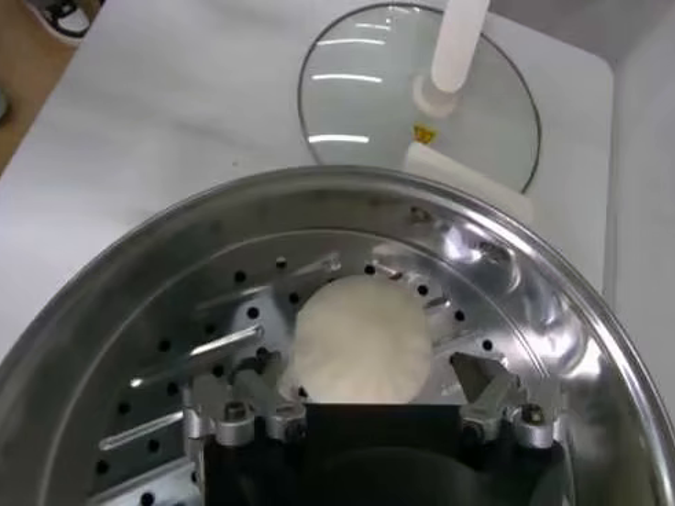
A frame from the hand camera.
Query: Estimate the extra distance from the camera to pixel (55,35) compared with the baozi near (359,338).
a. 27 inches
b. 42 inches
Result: b.
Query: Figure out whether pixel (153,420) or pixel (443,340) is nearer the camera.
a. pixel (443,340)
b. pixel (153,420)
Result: b.
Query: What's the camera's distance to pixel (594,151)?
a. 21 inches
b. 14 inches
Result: a.
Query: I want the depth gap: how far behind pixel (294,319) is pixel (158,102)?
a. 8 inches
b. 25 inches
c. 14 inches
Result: a.
